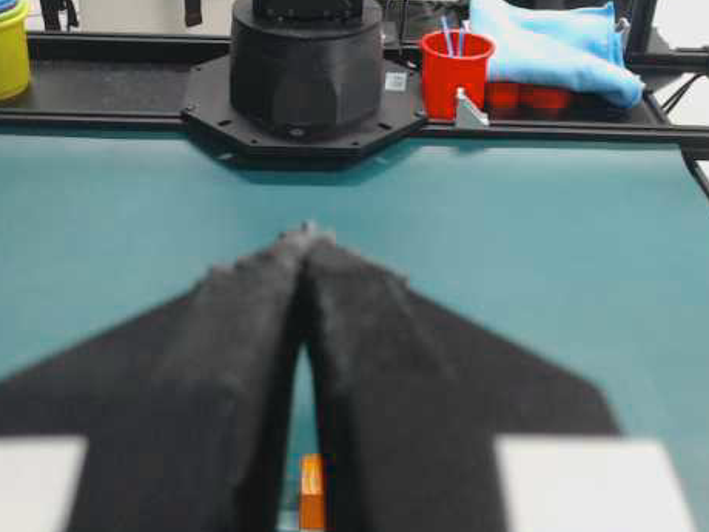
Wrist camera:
How distant is the red cup @ [456, 71] from the spot at [319, 74] in meters?
0.105

Depth check: which is nearer the camera, the spot at [537, 94] or the arm bases @ [307, 48]?
arm bases @ [307, 48]

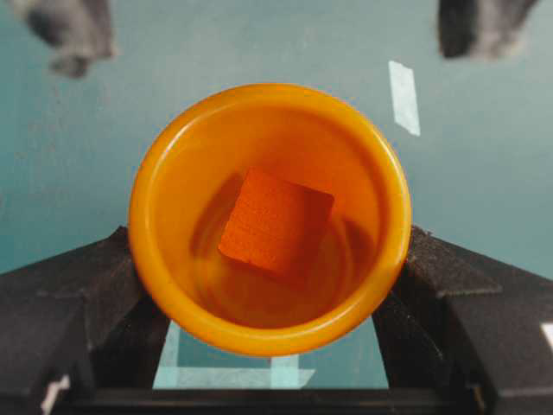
How distant is the spot at [39, 62] from the spot at [89, 191] in meters?
0.081

Depth check: which is nearer the camera, the spot at [397, 258] or the spot at [544, 124]?
spot at [397, 258]

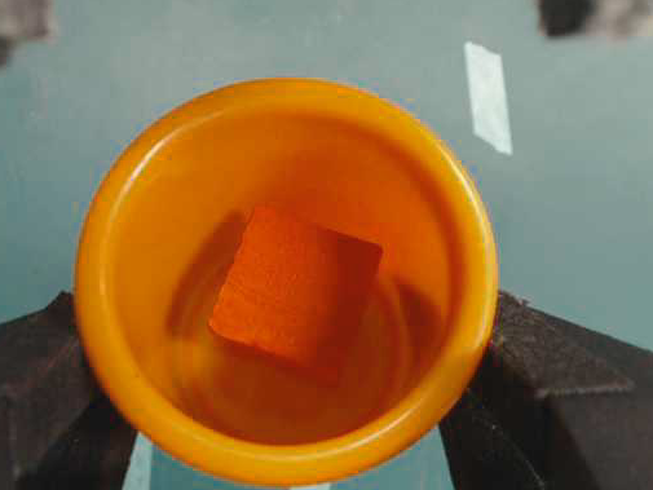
How distant is the spot at [163, 489] from the spot at [638, 91] in meters?
0.205

Depth check: which is nearer the camera, the spot at [190, 32] or the spot at [148, 166]?
spot at [148, 166]

